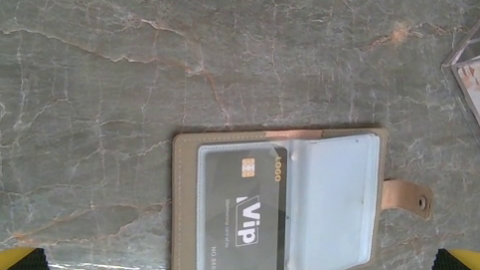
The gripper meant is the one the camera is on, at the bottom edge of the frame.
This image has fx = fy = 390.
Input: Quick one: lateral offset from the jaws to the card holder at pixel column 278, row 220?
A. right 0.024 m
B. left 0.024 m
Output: A
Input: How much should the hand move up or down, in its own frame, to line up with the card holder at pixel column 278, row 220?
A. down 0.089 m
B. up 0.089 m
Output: A
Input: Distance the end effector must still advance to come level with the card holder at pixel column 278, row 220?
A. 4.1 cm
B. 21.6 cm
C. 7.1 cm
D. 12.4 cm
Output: D
